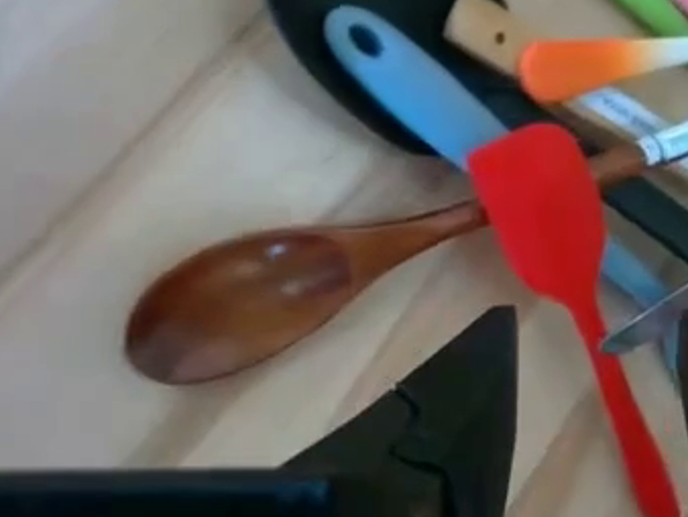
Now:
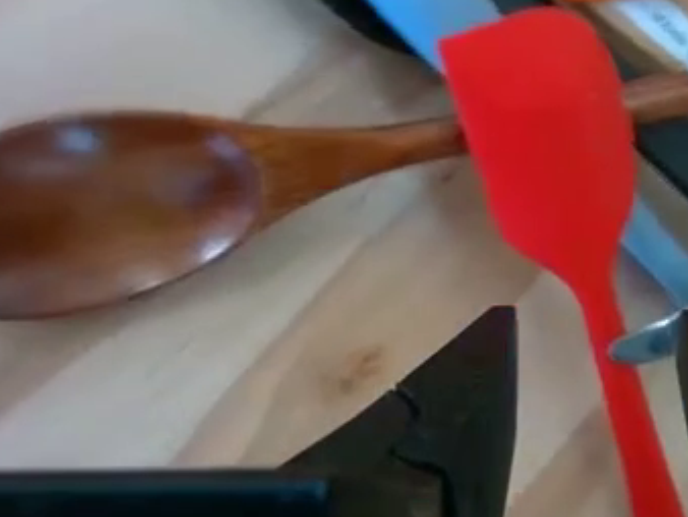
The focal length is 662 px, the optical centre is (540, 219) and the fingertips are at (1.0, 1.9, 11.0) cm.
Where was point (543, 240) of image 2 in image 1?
[546, 279]
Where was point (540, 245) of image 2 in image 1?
[544, 283]
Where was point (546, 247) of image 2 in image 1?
[549, 283]
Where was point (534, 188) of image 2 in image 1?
[538, 245]
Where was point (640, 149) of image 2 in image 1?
[604, 200]
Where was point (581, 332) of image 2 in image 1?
[576, 338]
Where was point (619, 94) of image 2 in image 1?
[589, 171]
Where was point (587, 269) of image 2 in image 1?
[578, 295]
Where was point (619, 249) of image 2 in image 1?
[599, 276]
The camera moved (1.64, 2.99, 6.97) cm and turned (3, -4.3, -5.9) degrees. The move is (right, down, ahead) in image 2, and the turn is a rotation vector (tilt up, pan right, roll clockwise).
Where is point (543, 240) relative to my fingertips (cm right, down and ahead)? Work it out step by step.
Match in image 1: (546, 279)
Lens distortion: small
With the camera's turn undone = (546, 279) rotated by (-3, 4.3, 5.9) degrees = (588, 317)
Disparity in y = 317 − 240 = 77 px
Pixels from centre = 317 − 219 = 98 px
Depth = (focal length × move down − pixels from centre × move ahead) ÷ disparity = (662 × 2.99 − 98 × 6.97) ÷ 77 = (1979.38 − 683.06) ÷ 77 = 1296.32 ÷ 77 = 16.8 cm
Right of the camera = (x − centre x) × depth ÷ focal length = (543 − 540) × 16.8 ÷ 662 = 0.1 cm
Down from the camera = (y − centre y) × depth ÷ focal length = (240 − 219) × 16.8 ÷ 662 = 0.5 cm
From the fingertips = (right, down, depth) − fingertips = (0.1, 0.5, 16.8) − (1.0, 1.9, 11.0) = (-0.9, -1.4, 5.8) cm
If I closed now, would that point be between the fingertips? no
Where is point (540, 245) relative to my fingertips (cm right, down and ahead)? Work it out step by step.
Match in image 1: (544, 283)
Lens distortion: small
With the camera's turn undone = (544, 283) rotated by (-3, 4.3, 5.9) degrees = (585, 321)
Disparity in y = 321 − 245 = 76 px
Pixels from centre = 321 − 219 = 102 px
Depth = (focal length × move down − pixels from centre × move ahead) ÷ disparity = (662 × 2.99 − 102 × 6.97) ÷ 76 = (1979.38 − 710.94) ÷ 76 = 1268.44 ÷ 76 = 16.7 cm
Right of the camera = (x − centre x) × depth ÷ focal length = (540 − 540) × 16.7 ÷ 662 = 0.0 cm
Down from the camera = (y − centre y) × depth ÷ focal length = (245 − 219) × 16.7 ÷ 662 = 0.7 cm
From the fingertips = (right, down, depth) − fingertips = (0.0, 0.7, 16.7) − (1.0, 1.9, 11.0) = (-1.0, -1.2, 5.7) cm
If I closed now, would that point be between the fingertips? no
